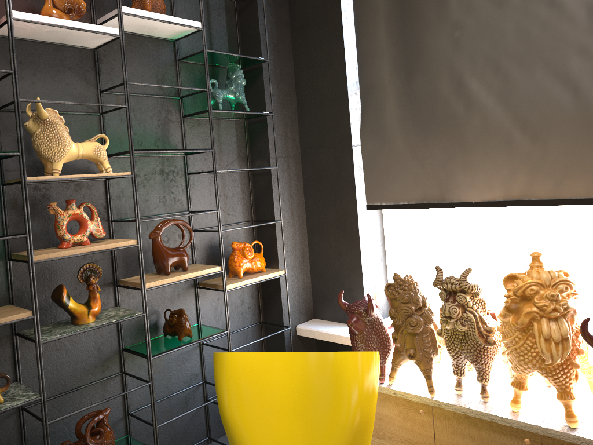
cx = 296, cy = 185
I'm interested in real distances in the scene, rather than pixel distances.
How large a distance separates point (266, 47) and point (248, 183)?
2.87ft

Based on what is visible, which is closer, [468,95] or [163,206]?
[468,95]

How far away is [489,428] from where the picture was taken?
2.09 meters

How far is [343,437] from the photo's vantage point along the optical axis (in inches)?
70.3

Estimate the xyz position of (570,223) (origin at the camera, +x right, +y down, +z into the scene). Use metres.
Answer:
(1.43, 0.20, 2.66)

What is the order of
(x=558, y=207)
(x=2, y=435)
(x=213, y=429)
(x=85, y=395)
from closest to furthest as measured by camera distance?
(x=2, y=435)
(x=85, y=395)
(x=558, y=207)
(x=213, y=429)

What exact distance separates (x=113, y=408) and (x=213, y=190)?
130 cm

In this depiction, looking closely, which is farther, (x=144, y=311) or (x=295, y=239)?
(x=295, y=239)

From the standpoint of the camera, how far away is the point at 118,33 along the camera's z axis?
2.46 m

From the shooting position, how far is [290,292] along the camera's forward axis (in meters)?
3.36

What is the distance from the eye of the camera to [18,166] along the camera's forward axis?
92.4 inches

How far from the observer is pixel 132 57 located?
280cm

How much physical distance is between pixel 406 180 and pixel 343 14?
3.70 ft

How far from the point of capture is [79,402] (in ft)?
8.18

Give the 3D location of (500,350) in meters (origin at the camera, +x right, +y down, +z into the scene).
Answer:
(0.89, 0.72, 2.25)

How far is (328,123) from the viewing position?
333 cm

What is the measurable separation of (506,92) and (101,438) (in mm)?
2532

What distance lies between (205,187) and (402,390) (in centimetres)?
160

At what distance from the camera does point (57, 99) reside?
2.49 meters

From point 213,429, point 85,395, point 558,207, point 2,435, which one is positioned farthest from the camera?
point 213,429

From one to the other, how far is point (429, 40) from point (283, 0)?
1147 millimetres

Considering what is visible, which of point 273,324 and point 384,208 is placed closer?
point 384,208

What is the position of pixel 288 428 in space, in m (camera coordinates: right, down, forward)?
(-0.03, 0.89, 1.87)
